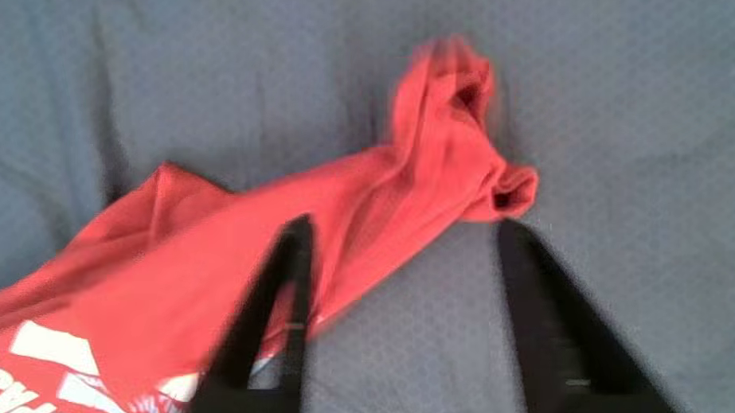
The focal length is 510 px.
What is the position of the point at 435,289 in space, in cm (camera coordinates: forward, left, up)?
(30.5, -4.1, -5.0)

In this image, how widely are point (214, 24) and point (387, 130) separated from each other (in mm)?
112

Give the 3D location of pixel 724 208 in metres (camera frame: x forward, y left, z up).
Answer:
(0.302, -0.211, -0.001)

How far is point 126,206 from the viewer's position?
11.43 inches

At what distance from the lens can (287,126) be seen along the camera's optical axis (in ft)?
0.961

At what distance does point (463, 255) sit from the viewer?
303 mm

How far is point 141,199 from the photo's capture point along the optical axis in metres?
0.291

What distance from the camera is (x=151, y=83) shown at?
288 millimetres

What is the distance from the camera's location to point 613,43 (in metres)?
0.292

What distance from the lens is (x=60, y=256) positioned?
11.25 inches

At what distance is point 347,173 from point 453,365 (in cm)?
14.4

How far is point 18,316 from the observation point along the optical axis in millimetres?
270

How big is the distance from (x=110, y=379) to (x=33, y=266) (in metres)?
0.084

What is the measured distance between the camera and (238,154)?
293mm

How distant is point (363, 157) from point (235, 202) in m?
0.072

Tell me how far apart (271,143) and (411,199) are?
93 mm

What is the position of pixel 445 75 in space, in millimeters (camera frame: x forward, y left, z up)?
(260, -39, 66)
